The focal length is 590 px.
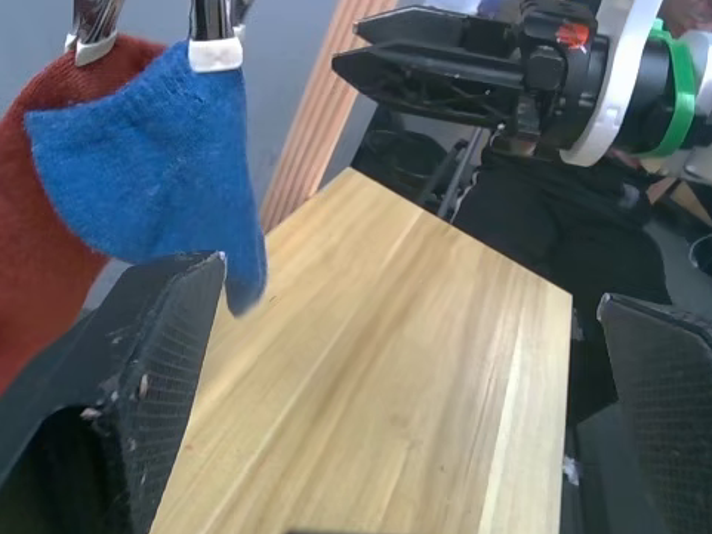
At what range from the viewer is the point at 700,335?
0.078 metres

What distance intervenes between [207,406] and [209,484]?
57 mm

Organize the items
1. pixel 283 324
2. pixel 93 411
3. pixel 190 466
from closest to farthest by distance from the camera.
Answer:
pixel 93 411
pixel 190 466
pixel 283 324

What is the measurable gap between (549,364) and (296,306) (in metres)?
0.241

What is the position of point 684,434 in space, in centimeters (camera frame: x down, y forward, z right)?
(2.3, 7.8, 4.5)

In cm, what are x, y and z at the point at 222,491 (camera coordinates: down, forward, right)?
(12.7, 33.3, -7.5)

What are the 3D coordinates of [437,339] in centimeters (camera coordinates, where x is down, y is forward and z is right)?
(6.4, 51.1, 7.1)

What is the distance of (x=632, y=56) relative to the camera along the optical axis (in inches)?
8.74

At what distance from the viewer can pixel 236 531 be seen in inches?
12.44

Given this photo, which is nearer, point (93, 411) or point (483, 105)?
point (93, 411)

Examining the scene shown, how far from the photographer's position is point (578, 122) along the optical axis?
0.233 meters

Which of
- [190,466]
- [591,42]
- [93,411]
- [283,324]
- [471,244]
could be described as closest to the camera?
[93,411]

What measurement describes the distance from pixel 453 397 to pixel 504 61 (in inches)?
11.57

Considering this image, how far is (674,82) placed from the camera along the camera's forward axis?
0.232 meters

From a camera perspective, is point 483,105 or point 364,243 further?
point 364,243

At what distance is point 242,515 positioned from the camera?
0.325 m

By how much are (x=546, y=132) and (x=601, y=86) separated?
0.027m

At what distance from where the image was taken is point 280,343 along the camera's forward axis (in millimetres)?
445

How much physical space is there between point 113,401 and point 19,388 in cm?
1.1

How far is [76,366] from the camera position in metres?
0.065

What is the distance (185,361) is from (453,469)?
35.2cm

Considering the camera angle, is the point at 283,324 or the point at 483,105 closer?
the point at 483,105

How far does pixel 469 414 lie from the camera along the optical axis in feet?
1.471
